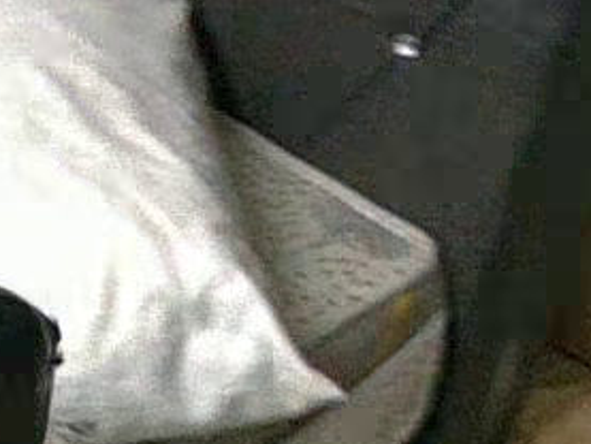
Operator: Distance from camera: which is greater, the surface at (267,323) or the surface at (515,26)?
Robot: surface at (515,26)
Operator: How far off is the surface at (148,28) from whoever took this picture? Give it in inches.
Robot: 29.2
Operator: Distance between the surface at (225,212) and the surface at (75,37) please
Give it in inches.
Robot: 8.7
